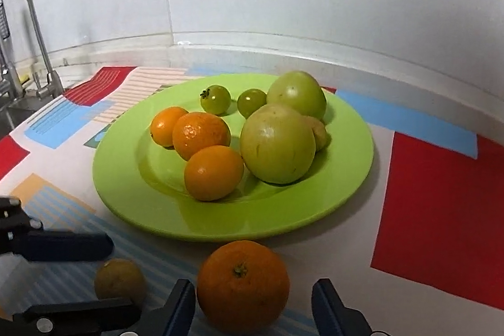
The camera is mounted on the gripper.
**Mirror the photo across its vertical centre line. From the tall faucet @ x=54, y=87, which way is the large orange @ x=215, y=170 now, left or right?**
Left.

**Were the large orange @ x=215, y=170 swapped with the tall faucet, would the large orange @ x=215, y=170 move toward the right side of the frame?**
No.

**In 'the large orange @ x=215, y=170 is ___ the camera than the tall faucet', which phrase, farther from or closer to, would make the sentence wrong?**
Farther from.

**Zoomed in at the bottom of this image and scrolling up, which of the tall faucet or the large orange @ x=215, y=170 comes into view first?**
The large orange.

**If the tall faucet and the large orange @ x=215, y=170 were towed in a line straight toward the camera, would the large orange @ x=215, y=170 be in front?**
Yes.

